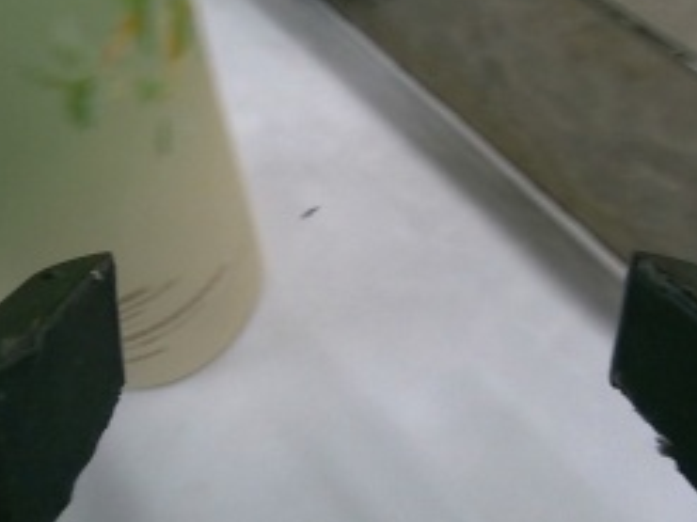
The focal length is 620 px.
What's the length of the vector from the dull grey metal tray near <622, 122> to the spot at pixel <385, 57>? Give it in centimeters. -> roughly 11.1 centimeters
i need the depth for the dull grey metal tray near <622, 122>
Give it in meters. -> It's about 0.166 meters away.
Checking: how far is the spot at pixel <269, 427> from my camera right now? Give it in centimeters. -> About 18.3 centimeters.
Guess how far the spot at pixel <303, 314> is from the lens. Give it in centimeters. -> Looks like 20.0 centimeters.
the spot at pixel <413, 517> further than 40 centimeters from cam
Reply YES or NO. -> NO
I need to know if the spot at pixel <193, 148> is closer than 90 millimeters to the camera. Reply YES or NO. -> NO
